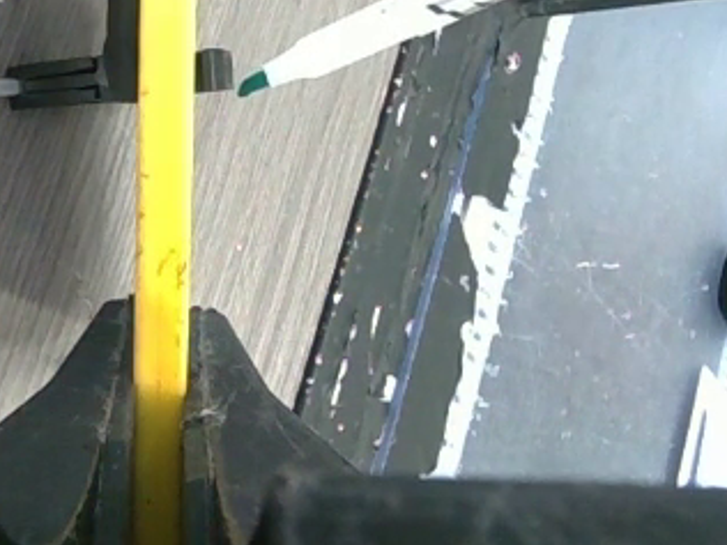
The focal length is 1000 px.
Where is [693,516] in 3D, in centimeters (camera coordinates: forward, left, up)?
(3.7, -1.1, -0.8)

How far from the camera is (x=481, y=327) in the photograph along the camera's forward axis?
0.52 metres

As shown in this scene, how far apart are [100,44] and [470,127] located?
228 mm

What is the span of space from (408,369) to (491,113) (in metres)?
0.14

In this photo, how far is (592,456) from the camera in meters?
0.64

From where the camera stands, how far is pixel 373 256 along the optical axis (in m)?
0.44

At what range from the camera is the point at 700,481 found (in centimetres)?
77.3

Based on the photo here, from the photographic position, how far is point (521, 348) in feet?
1.81

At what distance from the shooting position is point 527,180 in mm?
543

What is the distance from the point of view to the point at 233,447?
90mm

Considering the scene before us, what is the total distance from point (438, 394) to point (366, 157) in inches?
4.86

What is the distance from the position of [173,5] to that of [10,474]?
0.05 metres

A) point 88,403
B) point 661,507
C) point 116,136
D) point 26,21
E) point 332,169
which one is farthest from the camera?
point 332,169

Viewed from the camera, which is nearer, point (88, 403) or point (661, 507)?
point (661, 507)

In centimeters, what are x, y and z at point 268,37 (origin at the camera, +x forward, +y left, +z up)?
(37.3, 3.7, 8.9)

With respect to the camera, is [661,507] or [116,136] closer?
[661,507]

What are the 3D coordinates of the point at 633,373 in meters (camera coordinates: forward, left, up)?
(0.675, -0.165, -0.062)

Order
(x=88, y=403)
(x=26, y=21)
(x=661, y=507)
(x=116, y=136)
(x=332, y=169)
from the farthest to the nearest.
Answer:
(x=332, y=169), (x=116, y=136), (x=26, y=21), (x=88, y=403), (x=661, y=507)

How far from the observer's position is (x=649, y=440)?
2.314 feet

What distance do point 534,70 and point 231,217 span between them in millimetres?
237

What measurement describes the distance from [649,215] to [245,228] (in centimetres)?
38.1

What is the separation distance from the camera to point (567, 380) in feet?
1.96
